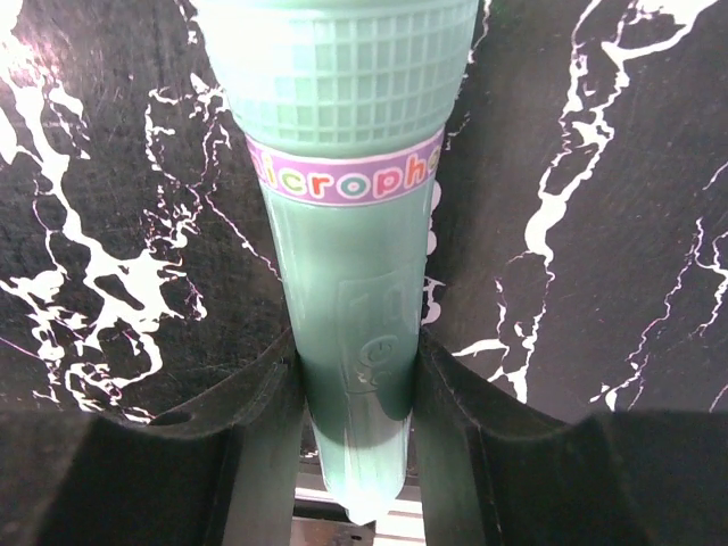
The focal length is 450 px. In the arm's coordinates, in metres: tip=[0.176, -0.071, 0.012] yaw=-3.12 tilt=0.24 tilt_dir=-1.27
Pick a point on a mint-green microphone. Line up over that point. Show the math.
Mint-green microphone: pixel (339, 85)
Where the gripper would land: (360, 336)
Error right in the image ≈ 0.001 m
Error up in the image ≈ 0.089 m
Image right, in the arm's axes = (cos(yaw), sin(yaw)) = (cos(-3.12), sin(-3.12)) = (-1.000, -0.022)
Image up, in the arm's axes = (-sin(yaw), cos(yaw)) = (0.022, -1.000)
Move = error right × image right + error up × image up = 0.001 × (-1.000, -0.022) + 0.089 × (0.022, -1.000) = (0.001, -0.089) m
Target = tip + move = (0.176, -0.071) + (0.001, -0.089) = (0.177, -0.160) m
Distance to move = √(0.001² + (-0.089)²) = 0.089 m
Lined up to begin with (within 0.02 m)? 0.089 ≥ 0.02, so no
